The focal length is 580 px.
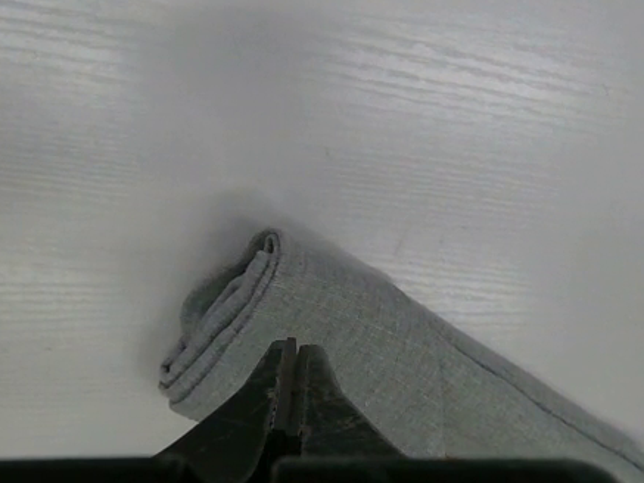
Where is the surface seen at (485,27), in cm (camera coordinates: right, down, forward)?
(6.2, -8.0, 22.4)

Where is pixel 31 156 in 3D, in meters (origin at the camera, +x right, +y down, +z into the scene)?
(-0.101, -0.029, 0.202)

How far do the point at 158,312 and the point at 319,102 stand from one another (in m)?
0.10

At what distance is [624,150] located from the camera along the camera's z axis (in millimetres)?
252

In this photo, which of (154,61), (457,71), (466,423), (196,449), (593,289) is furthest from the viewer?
(593,289)

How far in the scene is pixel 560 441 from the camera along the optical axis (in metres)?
0.27

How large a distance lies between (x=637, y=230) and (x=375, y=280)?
0.427 ft

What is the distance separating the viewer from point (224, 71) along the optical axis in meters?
0.21

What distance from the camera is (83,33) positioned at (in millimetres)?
195

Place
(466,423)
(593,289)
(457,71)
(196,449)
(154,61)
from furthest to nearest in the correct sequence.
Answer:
1. (593,289)
2. (466,423)
3. (457,71)
4. (154,61)
5. (196,449)

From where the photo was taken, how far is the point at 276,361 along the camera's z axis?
12.4cm

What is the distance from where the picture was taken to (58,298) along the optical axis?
8.54 inches

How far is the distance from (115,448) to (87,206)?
0.345 feet

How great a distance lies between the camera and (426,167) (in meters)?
0.23

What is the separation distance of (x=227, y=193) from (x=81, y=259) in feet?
0.20

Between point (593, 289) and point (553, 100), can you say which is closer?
point (553, 100)

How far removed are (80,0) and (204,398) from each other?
14.2cm

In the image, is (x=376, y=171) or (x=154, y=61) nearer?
(x=154, y=61)

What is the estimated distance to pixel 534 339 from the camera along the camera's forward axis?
10.62 inches

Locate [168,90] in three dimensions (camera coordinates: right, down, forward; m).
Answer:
(-0.053, -0.052, 0.205)

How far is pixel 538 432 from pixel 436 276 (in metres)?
0.10

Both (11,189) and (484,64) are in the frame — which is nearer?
(11,189)

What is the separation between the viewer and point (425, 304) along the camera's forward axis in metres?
0.25
